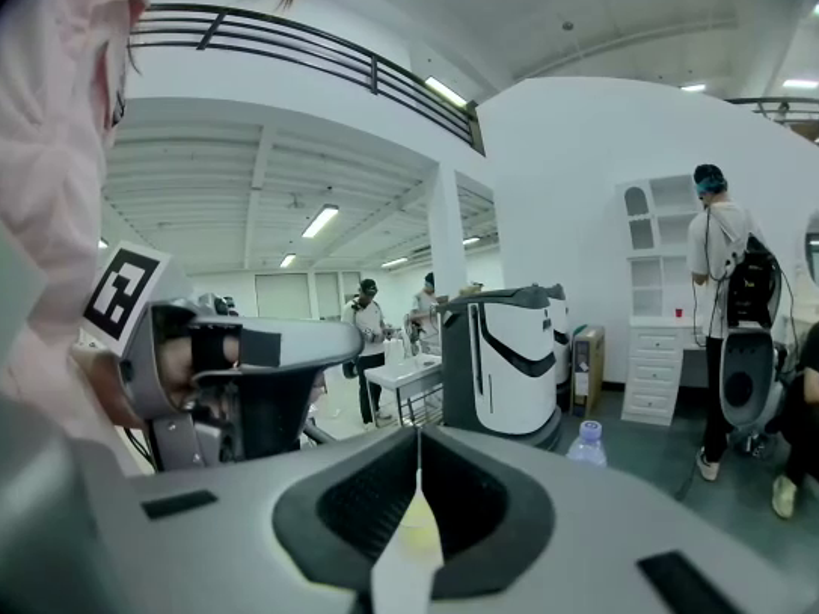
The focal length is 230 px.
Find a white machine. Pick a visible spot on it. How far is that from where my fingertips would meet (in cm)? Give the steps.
Where the fingertips would meet: pixel (405, 421), depth ≈ 10.7 cm
White machine: pixel (498, 334), depth ≈ 119.2 cm
Ahead = object depth - fingertip depth = 119.2 - 10.7 = 108.5 cm
Right of the fingertips ≈ 43.6 cm
Down from the fingertips ≈ 5.5 cm
Straight-line distance = sqrt(ahead^2 + right^2 + down^2) = sqrt(108.5^2 + 43.6^2 + 5.5^2) = 117.1 cm
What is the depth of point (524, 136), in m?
2.055
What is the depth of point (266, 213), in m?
2.703
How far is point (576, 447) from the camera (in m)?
0.272
